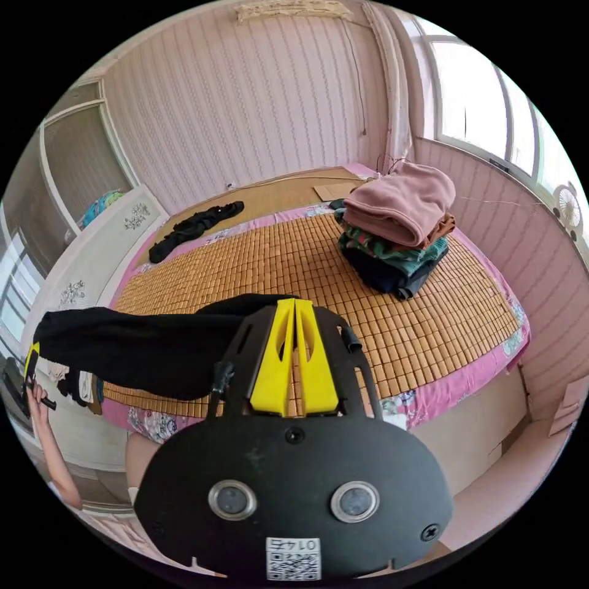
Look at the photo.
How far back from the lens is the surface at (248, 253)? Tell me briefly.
The surface at (248, 253) is at a depth of 0.780 metres.
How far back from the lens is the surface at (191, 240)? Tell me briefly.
The surface at (191, 240) is at a depth of 1.036 metres.
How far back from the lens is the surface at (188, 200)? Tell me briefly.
The surface at (188, 200) is at a depth of 1.638 metres.
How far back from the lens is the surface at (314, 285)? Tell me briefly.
The surface at (314, 285) is at a depth of 0.591 metres.
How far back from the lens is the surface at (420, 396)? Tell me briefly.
The surface at (420, 396) is at a depth of 0.323 metres.
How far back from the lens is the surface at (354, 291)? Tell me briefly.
The surface at (354, 291) is at a depth of 0.543 metres.
